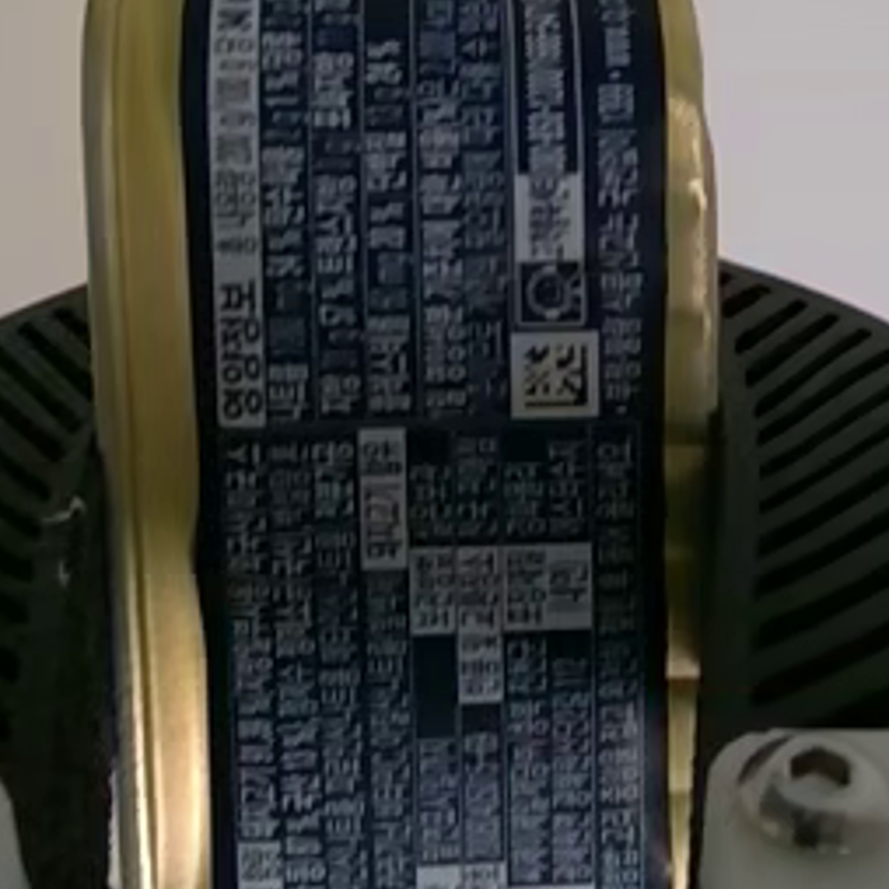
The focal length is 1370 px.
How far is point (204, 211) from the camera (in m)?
0.10
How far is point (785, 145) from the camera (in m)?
0.76
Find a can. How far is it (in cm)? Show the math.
Location: (407, 313)
Opposite edges: (110, 481), (704, 452)
Span in pixels = sqrt((704 - 110)^2 + (481 - 452)^2) = 595 px
Physical span: about 4.5 cm
Distance from the camera = focal length * physical span / span in pixels = 1370 * 4.5 / 595 = 10.4 cm
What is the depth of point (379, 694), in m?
0.10
